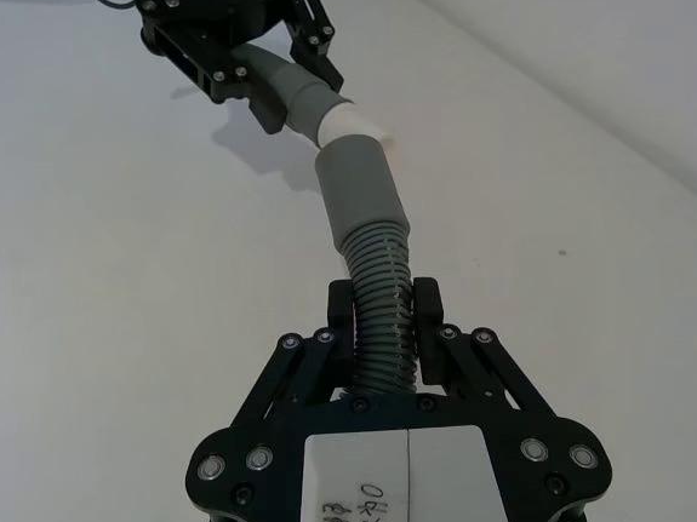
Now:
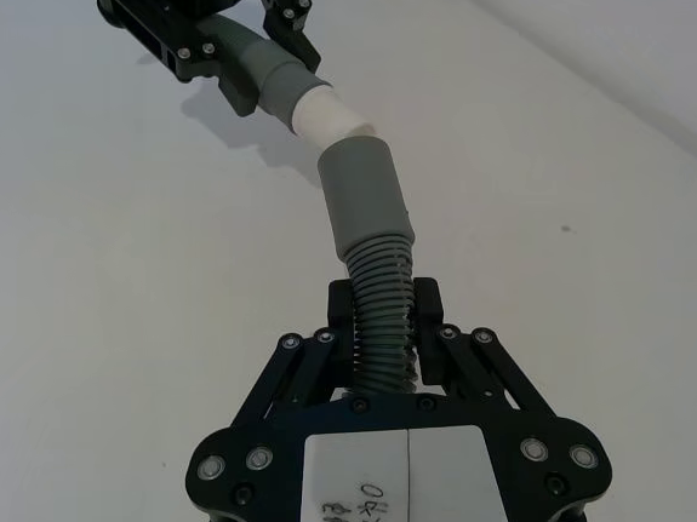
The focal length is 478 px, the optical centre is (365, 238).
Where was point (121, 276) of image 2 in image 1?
[157, 289]
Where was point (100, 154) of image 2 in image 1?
[138, 178]
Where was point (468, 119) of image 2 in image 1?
[476, 150]
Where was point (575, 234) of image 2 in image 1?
[575, 258]
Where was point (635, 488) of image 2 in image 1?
[629, 494]
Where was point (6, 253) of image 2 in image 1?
[55, 266]
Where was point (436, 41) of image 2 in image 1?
[448, 78]
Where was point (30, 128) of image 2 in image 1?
[77, 154]
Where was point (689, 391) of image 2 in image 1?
[681, 406]
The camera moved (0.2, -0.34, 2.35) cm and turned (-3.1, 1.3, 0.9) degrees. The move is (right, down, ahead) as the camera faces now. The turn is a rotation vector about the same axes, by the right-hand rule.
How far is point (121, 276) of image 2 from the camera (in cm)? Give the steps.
In image 1: (157, 289)
Lens distortion: small
Without the rotation = (157, 289) rotated by (3.1, -1.3, -0.9) degrees = (146, 267)
Shift in x = 146 - 121 = 25 px
Pixels from centre = 146 - 365 = -219 px
Depth = (focal length × move right - pixels from centre × move ahead) / shift = (478 × 0.2 - (-219) × 2.35) / 25 = (95.6 - (-514.65)) / 25 = 610.25 / 25 = 24.4 cm
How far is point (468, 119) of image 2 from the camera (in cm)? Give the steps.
In image 1: (476, 150)
Lens distortion: small
Without the rotation = (476, 150) rotated by (3.1, -1.3, -0.9) degrees = (464, 122)
Shift in x = 464 - 468 = -4 px, too small to triangulate
Depth by eye ≈ 34.1 cm
